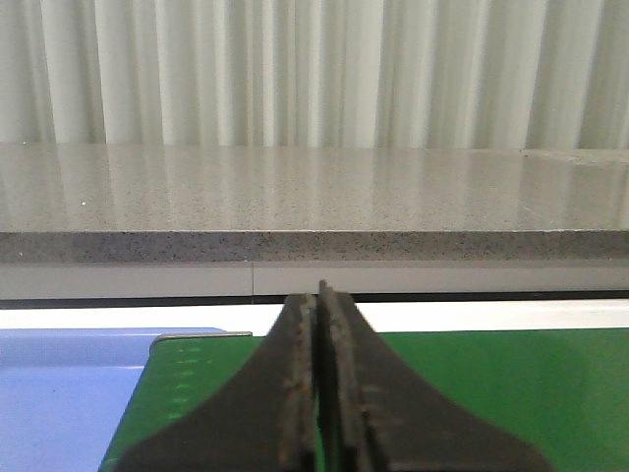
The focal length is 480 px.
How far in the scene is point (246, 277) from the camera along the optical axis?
0.579 m

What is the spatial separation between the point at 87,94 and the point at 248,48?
0.367 m

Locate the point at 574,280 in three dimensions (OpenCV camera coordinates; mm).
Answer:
(328, 84, 615)

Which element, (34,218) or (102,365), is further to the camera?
(34,218)

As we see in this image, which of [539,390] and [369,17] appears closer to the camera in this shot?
[539,390]

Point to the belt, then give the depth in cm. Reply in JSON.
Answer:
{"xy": [472, 394], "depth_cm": 33.1}

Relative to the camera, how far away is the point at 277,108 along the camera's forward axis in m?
1.066

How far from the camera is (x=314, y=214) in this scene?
2.041 ft

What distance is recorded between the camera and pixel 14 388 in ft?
1.378

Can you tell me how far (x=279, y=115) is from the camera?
1.071 metres

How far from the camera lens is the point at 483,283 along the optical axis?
60.6cm

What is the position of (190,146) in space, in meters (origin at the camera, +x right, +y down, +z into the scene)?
(-0.282, -0.154, 1.090)

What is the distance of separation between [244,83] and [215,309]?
0.633 metres

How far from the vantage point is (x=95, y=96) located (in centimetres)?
106.9

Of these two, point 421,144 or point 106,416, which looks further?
point 421,144

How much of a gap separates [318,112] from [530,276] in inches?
23.57

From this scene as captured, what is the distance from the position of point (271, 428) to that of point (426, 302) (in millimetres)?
567

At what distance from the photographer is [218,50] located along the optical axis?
102.7 centimetres
